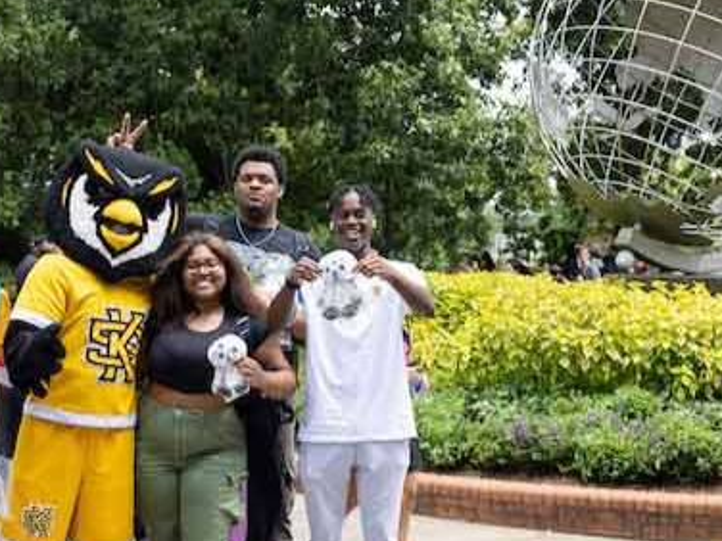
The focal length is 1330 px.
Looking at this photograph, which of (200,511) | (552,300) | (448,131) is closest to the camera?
(200,511)

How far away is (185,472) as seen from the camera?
415 cm

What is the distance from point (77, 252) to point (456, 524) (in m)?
3.37

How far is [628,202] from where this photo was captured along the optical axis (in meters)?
10.5

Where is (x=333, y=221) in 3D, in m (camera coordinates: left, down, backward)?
(0.10, -0.18, -4.82)

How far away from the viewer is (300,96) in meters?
15.9

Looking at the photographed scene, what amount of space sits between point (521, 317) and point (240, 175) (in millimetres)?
4039

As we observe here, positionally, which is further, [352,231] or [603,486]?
[603,486]

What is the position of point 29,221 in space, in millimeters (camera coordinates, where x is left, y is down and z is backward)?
(3919, -579, -15789)

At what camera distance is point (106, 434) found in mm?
4140

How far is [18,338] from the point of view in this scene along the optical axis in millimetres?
4092

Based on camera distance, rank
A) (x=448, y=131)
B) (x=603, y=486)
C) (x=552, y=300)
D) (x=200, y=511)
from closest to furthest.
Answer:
(x=200, y=511) < (x=603, y=486) < (x=552, y=300) < (x=448, y=131)

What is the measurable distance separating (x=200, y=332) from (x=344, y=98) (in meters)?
11.8

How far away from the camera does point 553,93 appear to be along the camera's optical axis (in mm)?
10943

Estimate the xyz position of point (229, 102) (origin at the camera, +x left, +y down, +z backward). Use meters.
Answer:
(1.51, -1.93, -15.31)

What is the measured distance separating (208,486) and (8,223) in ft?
38.9

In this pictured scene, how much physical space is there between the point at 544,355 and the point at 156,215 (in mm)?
4206

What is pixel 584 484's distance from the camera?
23.0 ft

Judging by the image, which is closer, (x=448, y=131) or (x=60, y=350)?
(x=60, y=350)

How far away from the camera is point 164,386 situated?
165 inches

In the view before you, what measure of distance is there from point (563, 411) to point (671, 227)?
3.33 meters

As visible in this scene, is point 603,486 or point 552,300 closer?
point 603,486

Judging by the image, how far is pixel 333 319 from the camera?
4503 mm
